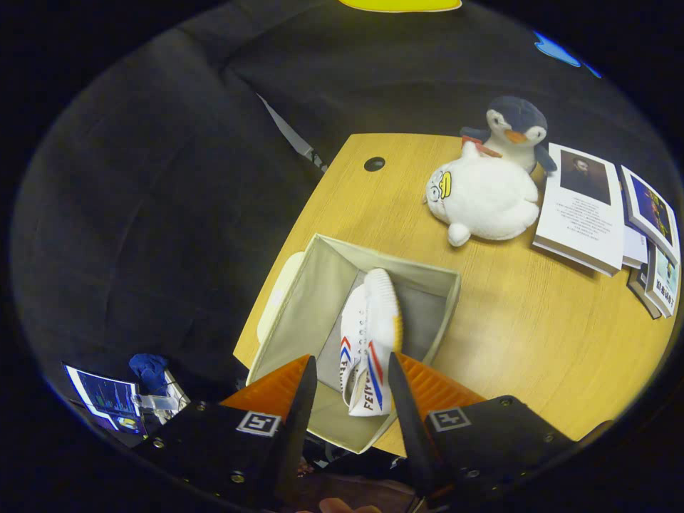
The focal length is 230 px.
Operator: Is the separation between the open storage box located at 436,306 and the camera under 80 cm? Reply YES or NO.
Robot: YES
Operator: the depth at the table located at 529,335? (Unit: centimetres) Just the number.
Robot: 26.1
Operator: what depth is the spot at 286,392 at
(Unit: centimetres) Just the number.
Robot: 9.2
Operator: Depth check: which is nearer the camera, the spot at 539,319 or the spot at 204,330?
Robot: spot at 539,319
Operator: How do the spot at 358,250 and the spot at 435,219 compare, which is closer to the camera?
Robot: spot at 358,250
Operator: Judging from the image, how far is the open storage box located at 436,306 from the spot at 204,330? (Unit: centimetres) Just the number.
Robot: 96.5
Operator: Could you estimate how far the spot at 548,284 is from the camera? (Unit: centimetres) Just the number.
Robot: 27.4
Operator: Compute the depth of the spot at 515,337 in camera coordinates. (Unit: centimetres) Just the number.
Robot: 27.2
